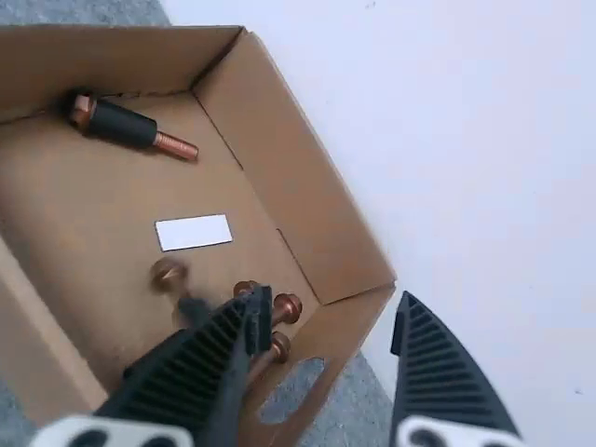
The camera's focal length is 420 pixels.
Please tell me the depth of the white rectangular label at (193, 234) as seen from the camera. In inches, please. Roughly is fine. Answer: Roughly 10in.
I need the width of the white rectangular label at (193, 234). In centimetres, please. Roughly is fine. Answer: Roughly 2cm.
